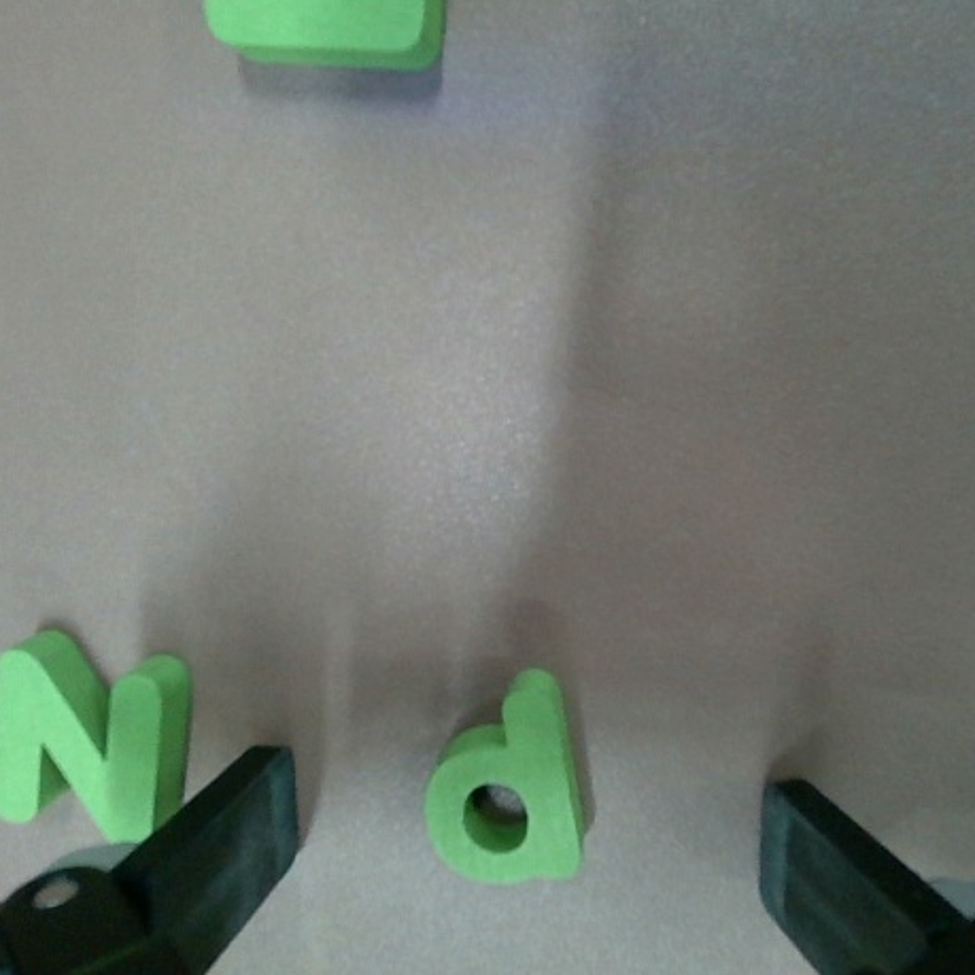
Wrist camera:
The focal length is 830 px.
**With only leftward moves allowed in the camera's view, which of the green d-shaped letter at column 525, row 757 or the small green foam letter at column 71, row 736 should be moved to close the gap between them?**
The green d-shaped letter

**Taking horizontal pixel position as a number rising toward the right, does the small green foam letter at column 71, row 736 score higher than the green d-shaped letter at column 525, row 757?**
No

